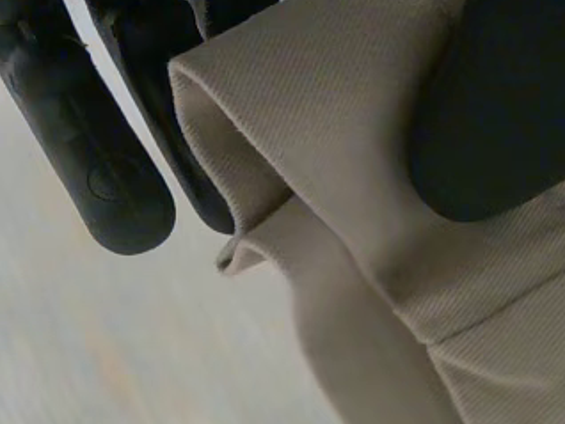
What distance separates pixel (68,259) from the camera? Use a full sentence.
Seen from the camera, pixel (68,259) lies at a depth of 664 millimeters.
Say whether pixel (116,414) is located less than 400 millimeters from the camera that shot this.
Nope.
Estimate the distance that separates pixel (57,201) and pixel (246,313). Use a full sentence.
Pixel (57,201) and pixel (246,313) are 223 millimeters apart.
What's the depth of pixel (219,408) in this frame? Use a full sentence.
In camera coordinates, pixel (219,408) has a depth of 590 millimeters.
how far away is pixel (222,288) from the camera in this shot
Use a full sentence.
Along the camera's viewing axis, pixel (222,288) is 626 millimeters out.
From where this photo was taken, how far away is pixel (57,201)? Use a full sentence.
The camera depth at pixel (57,201) is 687 millimeters.
